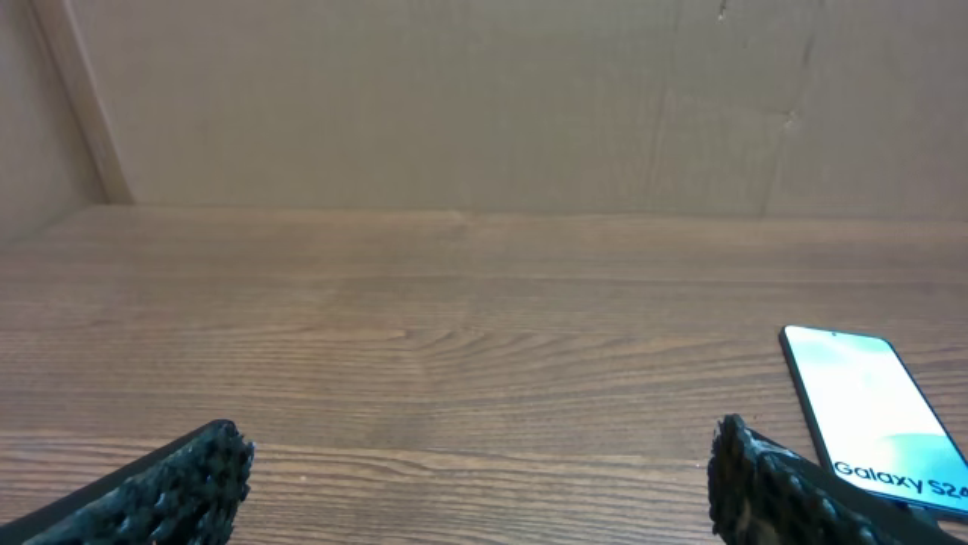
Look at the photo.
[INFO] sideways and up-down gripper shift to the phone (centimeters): 23.9 right / 14.9 down
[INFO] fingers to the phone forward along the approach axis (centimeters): 14.2
